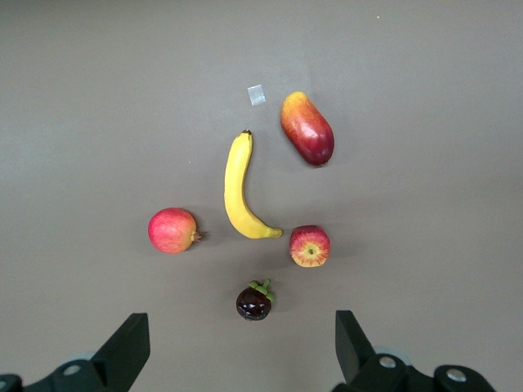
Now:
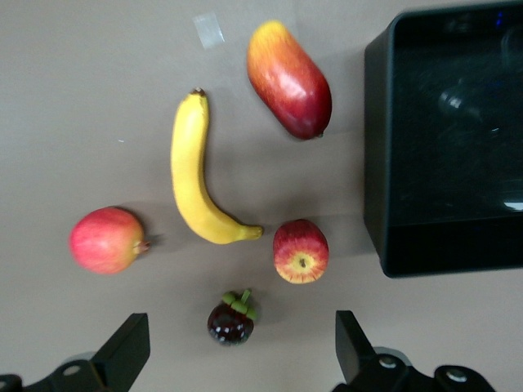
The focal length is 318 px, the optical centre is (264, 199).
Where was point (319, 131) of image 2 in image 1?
[325, 160]
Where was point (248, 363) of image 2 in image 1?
[263, 346]
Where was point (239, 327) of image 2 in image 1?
[260, 305]
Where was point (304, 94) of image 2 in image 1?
[316, 135]
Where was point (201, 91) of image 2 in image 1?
[249, 131]
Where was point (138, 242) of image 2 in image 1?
[194, 232]
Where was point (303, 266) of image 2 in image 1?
[311, 253]
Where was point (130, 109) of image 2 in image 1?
[199, 140]
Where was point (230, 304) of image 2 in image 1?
[255, 287]
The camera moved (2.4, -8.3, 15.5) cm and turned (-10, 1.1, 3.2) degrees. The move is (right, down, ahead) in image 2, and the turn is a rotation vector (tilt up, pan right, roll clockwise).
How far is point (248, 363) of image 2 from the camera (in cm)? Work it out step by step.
Match in image 1: (263, 346)
Lens distortion: small
With the camera's turn undone = (263, 346) rotated by (10, -1.1, -3.2) degrees = (263, 283)
Disparity in y = 283 − 363 = -80 px
Pixels from centre = 283 − 199 = 84 px
Depth = (focal length × move down − pixels from centre × move ahead) / disparity = (318 × (-8.3) − 84 × 15.5) / (-80) = (-2639.4 − 1302) / (-80) = -3941.4 / (-80) = 49.3 cm
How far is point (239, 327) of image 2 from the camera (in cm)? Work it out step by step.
Match in image 1: (260, 305)
Lens distortion: small
With the camera's turn undone = (260, 305) rotated by (10, -1.1, -3.2) degrees = (258, 246)
Disparity in y = 246 − 327 = -81 px
Pixels from centre = 246 − 199 = 47 px
Depth = (focal length × move down − pixels from centre × move ahead) / disparity = (318 × (-8.3) − 47 × 15.5) / (-81) = (-2639.4 − 728.5) / (-81) = -3367.9 / (-81) = 41.6 cm
